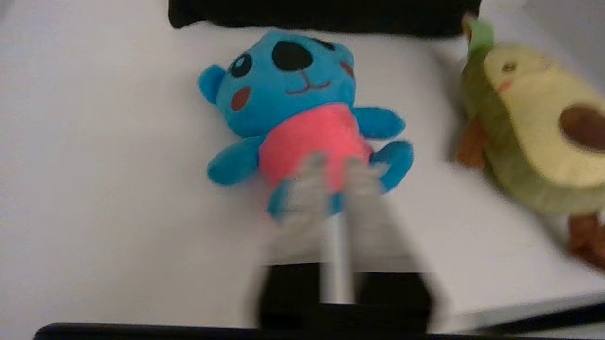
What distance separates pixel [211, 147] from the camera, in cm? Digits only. 30.2
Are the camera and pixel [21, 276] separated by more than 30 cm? No
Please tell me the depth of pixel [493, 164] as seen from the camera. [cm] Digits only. 31.4
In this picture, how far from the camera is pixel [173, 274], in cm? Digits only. 22.8
